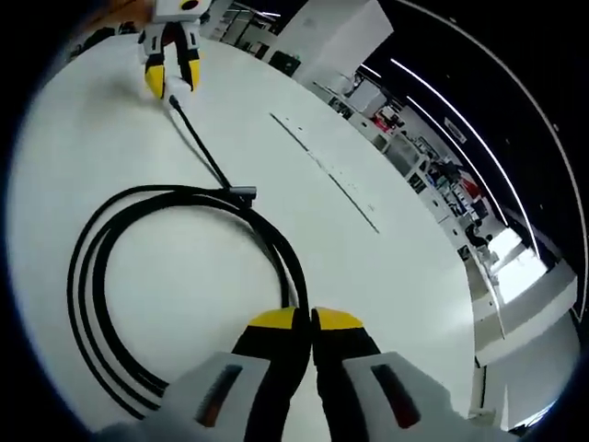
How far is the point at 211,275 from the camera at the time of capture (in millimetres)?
115

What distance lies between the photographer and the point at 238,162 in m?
0.20

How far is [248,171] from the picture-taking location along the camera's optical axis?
0.20 meters

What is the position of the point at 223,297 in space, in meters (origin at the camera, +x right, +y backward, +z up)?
(-0.053, -0.111, -0.047)

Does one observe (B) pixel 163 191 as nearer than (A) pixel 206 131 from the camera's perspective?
Yes

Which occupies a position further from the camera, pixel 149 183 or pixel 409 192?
pixel 409 192

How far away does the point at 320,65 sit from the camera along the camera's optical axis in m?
2.15

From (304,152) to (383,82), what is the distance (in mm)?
6674

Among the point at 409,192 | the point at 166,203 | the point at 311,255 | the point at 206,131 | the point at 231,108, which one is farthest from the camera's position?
the point at 409,192

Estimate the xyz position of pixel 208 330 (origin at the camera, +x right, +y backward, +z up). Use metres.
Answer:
(-0.057, -0.093, -0.063)

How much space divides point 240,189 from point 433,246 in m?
0.52

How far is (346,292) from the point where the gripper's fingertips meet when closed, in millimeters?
56

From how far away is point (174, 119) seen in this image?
0.588 ft

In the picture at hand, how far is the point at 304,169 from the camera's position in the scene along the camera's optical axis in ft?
0.89

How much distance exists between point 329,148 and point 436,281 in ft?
1.21

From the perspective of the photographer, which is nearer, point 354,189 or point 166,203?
point 166,203

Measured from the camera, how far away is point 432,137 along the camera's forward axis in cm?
460.9

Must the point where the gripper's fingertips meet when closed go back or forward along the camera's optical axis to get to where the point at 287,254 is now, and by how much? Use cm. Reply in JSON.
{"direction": "forward", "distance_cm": 2.0}

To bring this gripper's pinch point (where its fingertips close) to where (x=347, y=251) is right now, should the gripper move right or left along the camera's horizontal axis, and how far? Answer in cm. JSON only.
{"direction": "right", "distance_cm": 3.6}

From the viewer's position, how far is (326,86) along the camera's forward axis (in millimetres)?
2188

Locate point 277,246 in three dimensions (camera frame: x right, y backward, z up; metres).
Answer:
(-0.022, -0.151, -0.017)

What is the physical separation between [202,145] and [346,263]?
0.652ft

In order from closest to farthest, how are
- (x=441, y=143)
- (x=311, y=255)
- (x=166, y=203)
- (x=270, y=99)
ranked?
(x=166, y=203) → (x=311, y=255) → (x=270, y=99) → (x=441, y=143)

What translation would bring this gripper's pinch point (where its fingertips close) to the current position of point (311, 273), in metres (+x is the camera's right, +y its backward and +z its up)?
(-0.006, -0.038, 0.012)

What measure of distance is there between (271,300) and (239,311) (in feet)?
0.09

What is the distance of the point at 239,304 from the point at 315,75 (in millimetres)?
3154

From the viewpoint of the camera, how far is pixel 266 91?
0.46 meters
